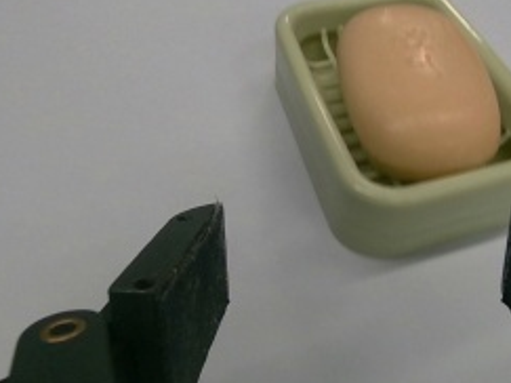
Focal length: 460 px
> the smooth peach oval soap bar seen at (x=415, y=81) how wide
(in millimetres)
Around 54 millimetres
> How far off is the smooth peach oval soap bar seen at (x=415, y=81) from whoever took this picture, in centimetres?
Around 16.2 centimetres
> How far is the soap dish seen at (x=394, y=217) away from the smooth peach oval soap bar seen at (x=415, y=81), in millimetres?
Around 50 millimetres
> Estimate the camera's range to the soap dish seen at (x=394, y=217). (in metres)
Around 0.152 metres
